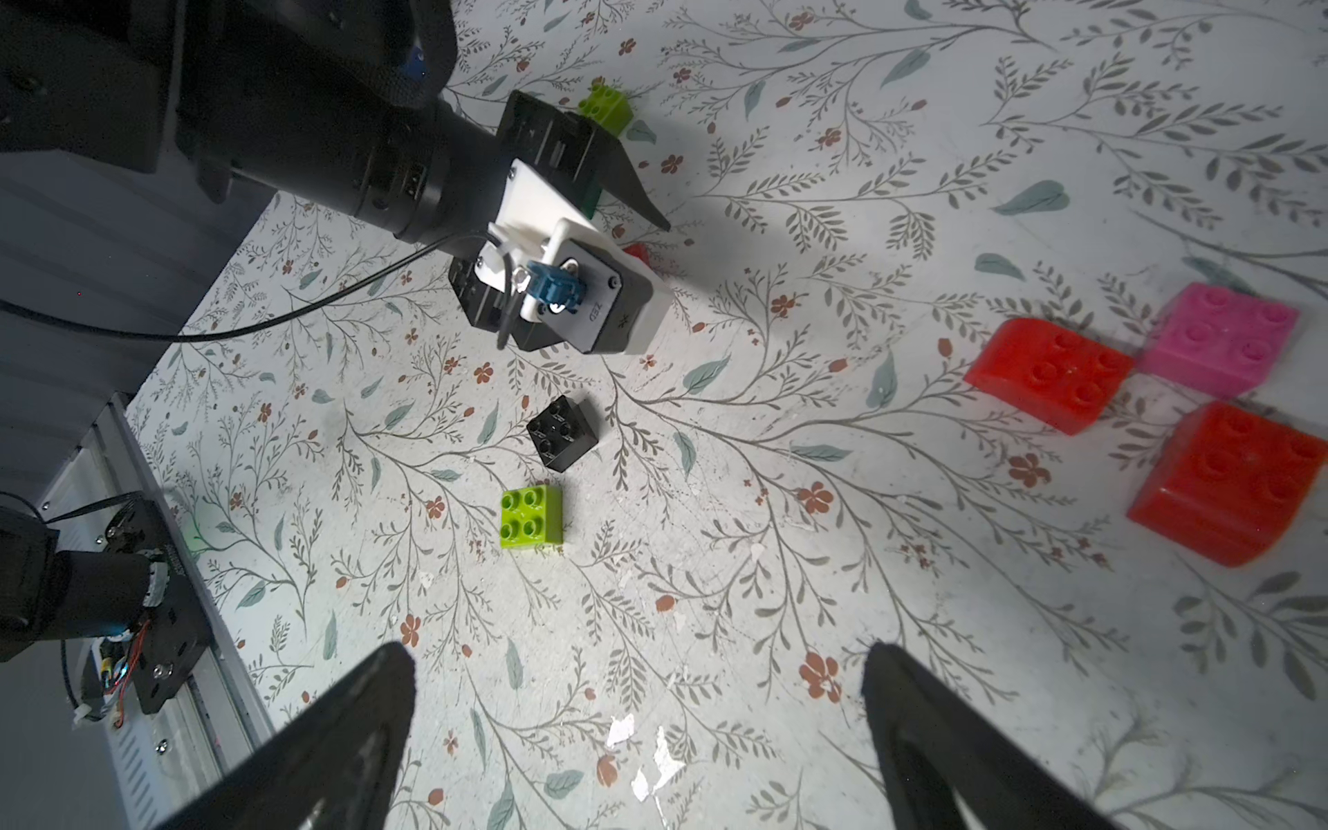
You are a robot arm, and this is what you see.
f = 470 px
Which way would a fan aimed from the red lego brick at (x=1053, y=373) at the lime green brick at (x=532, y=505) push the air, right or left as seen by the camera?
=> left
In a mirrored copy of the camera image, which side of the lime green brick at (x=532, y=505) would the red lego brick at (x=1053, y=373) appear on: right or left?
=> left
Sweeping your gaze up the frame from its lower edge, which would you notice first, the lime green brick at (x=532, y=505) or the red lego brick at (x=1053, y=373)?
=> the lime green brick
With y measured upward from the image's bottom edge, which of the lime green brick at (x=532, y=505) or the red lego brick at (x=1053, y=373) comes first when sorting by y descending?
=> the red lego brick
